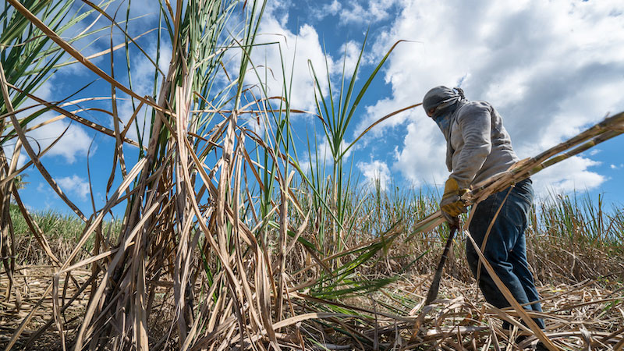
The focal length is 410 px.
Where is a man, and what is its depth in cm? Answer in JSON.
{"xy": [476, 165], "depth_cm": 278.3}
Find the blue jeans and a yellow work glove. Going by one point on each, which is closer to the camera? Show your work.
Blue jeans: at (505, 247), depth ≈ 277.3 cm
Yellow work glove: at (452, 200), depth ≈ 246.0 cm
Depths: 246.0 < 277.3
Closer to the camera: yellow work glove
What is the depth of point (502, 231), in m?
2.786
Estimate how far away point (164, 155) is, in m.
1.705
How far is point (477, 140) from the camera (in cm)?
281.7
